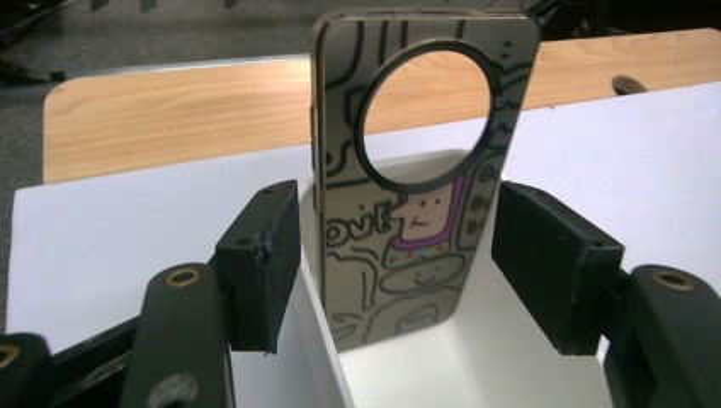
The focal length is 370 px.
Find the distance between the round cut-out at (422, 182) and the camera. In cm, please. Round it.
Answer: Approx. 14 centimeters
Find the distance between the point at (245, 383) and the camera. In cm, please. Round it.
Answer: Approx. 19 centimeters
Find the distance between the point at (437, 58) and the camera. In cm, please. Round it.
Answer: Approx. 37 centimeters
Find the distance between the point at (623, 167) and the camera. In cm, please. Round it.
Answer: Approx. 32 centimeters
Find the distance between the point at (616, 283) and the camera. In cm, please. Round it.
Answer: Approx. 7 centimeters
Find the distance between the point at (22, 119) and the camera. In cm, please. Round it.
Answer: Approx. 96 centimeters
